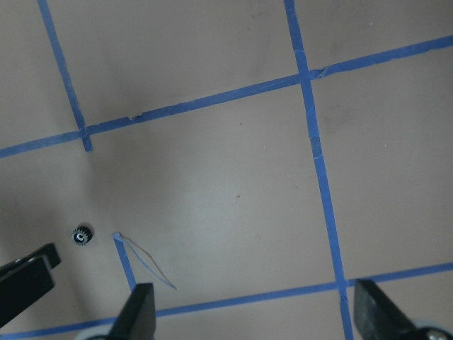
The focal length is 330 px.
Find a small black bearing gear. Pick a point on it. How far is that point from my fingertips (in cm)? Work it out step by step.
Where the fingertips would meet: pixel (252, 288), depth ~ 16.0 cm
Small black bearing gear: pixel (82, 234), depth ~ 39.1 cm
Ahead = object depth - fingertip depth = 39.1 - 16.0 = 23.1 cm
Right of the fingertips ~ -18.5 cm
Down from the fingertips ~ 1.9 cm
Straight-line distance = sqrt(ahead**2 + right**2 + down**2) = sqrt(23.1**2 + (-18.5)**2 + 1.9**2) = 29.7 cm
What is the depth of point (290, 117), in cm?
34.5
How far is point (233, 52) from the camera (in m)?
0.334
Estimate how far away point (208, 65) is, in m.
0.340
